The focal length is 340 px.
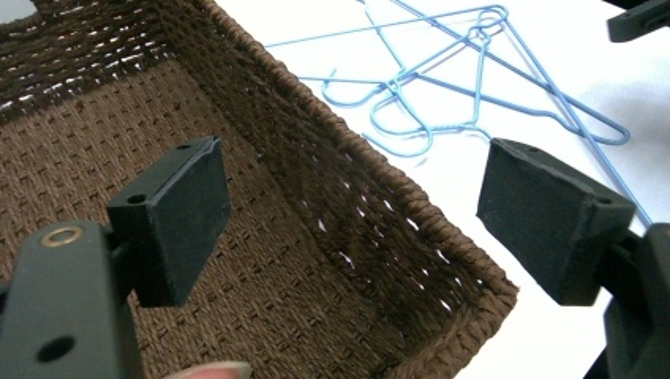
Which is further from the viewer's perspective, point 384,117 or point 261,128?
point 384,117

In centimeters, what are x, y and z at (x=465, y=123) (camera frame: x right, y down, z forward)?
(12.5, -6.3, 32.7)

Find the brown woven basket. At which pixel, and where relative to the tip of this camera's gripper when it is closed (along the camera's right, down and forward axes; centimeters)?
(441, 237), offset (3.4, 2.2, 1.5)

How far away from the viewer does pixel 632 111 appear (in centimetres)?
34.9

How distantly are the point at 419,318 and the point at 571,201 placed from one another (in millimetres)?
121

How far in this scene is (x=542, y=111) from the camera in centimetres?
34.0

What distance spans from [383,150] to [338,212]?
126 mm

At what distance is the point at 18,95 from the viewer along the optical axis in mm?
302

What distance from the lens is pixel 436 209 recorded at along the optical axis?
127 millimetres

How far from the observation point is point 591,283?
0.246 ft

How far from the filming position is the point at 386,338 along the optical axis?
0.209 m

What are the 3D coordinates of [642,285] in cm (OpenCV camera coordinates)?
(5.6, 1.7, 6.2)

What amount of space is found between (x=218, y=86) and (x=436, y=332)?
0.793ft

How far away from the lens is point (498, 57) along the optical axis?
0.392 metres

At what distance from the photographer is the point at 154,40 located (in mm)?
344

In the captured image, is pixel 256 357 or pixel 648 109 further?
pixel 648 109

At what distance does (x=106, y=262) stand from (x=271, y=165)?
213mm

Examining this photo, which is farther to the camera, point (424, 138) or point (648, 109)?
point (648, 109)
